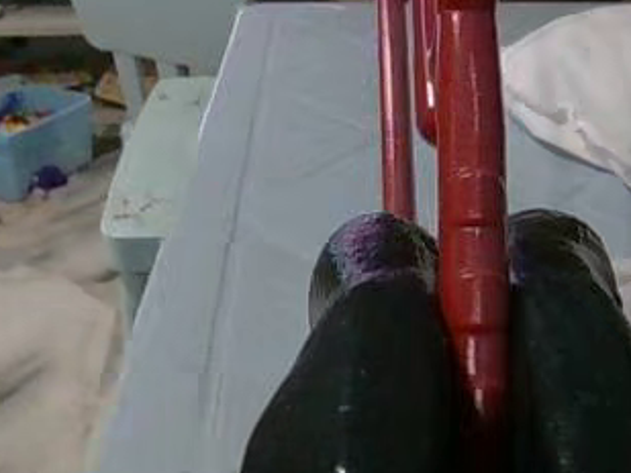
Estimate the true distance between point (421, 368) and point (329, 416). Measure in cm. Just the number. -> 0.8
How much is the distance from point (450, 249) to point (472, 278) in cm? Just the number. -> 0.4
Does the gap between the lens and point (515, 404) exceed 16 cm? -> no
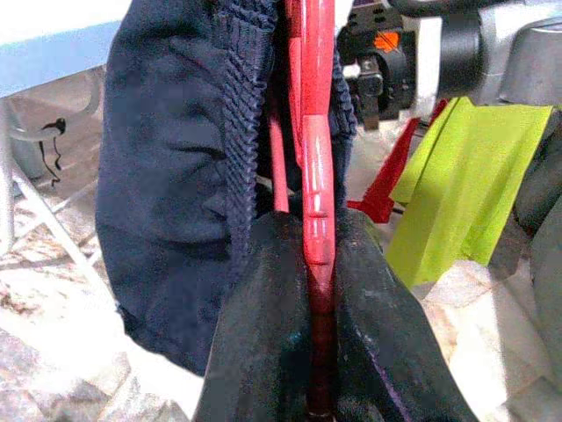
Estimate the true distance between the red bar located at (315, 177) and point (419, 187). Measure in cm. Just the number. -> 70.5
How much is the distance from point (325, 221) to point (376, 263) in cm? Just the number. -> 1.3
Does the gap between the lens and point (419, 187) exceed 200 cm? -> no
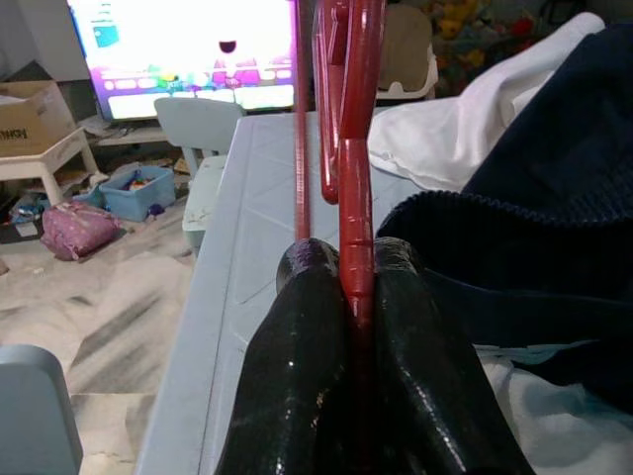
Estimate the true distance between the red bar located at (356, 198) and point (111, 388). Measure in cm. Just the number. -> 122.7
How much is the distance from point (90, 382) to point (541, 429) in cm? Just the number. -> 122.8
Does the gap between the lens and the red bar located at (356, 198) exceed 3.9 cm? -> yes
